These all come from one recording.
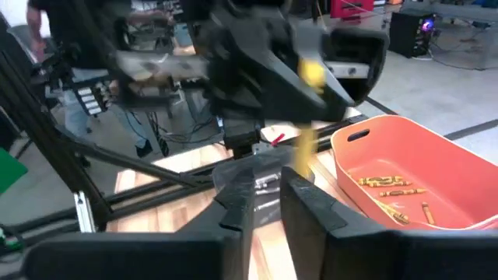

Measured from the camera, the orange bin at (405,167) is 22.3 inches away.
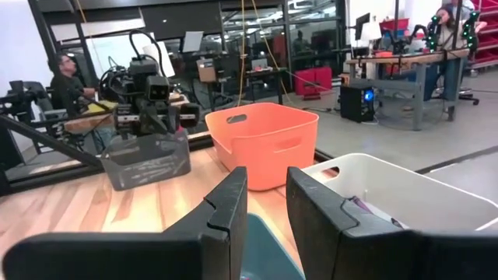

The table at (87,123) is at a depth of 65.4 inches.
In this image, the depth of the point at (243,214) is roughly 3.3 inches.
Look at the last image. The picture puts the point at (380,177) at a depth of 14.6 inches.
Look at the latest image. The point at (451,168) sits 86.7 inches from the camera.
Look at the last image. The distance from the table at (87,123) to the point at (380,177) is 71.1 inches.
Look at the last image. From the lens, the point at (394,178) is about 13.8 inches away.
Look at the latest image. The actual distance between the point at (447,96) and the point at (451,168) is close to 54.4 inches.
